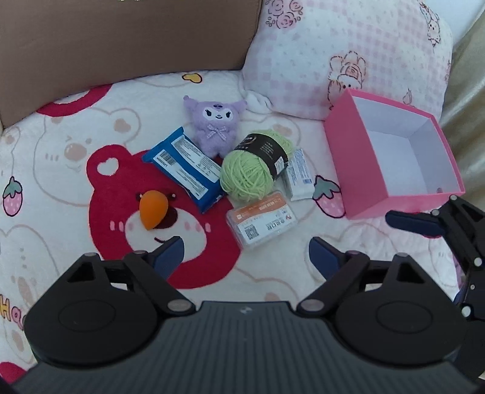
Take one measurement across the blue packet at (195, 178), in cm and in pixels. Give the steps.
True size ≈ 12.2 cm
Edges: (161, 142), (217, 201)
Size in pixels = √((217 - 161)² + (201 - 142)²) = 81 px
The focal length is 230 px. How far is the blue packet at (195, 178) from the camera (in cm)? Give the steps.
Distance from the camera = focal length · true size / size in pixels = 230 · 12.2 / 81 = 34.6 cm
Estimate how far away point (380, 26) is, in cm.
32.4
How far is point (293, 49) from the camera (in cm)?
34.7
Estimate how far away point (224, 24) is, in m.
0.33
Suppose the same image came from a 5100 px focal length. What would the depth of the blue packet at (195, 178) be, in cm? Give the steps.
Distance from the camera = focal length · true size / size in pixels = 5100 · 12.2 / 81 = 768.1 cm
